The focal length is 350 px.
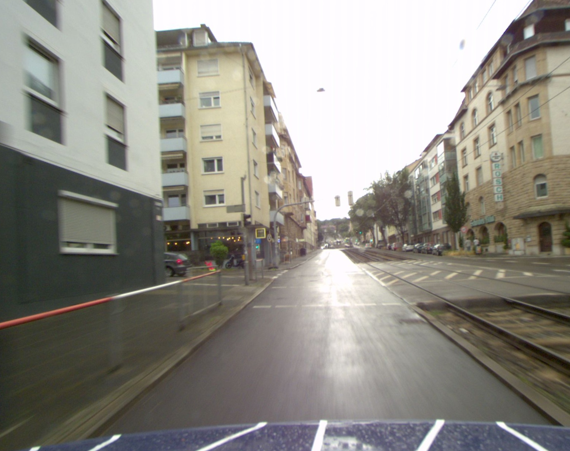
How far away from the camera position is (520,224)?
2851 cm

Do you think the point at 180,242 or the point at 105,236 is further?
the point at 180,242

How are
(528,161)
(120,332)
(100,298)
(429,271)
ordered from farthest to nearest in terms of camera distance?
1. (528,161)
2. (429,271)
3. (100,298)
4. (120,332)

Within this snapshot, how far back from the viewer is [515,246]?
1112 inches

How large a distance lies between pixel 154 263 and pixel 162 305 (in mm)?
3377

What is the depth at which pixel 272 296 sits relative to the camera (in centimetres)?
1159

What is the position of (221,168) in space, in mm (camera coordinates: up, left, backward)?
(5280, 5715, -34022)

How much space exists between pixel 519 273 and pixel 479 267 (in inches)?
108

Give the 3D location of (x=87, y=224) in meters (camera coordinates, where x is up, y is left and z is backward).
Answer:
(-0.03, 5.21, -10.02)

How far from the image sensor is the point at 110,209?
10.8 metres

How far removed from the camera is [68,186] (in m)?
9.44

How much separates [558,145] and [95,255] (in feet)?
104

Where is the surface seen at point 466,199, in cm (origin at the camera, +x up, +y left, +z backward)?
(275, -1928, -3459)

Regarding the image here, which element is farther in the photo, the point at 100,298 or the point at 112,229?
the point at 112,229

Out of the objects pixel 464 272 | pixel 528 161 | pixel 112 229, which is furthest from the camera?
pixel 528 161

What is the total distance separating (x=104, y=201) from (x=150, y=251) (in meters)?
2.69

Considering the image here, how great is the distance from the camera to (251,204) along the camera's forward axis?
1141 inches

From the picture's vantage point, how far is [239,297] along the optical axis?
10979 mm

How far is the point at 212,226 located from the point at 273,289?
18.2m

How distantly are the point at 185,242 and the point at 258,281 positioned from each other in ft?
63.7

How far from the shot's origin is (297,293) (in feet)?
39.6

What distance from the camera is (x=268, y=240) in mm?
32605
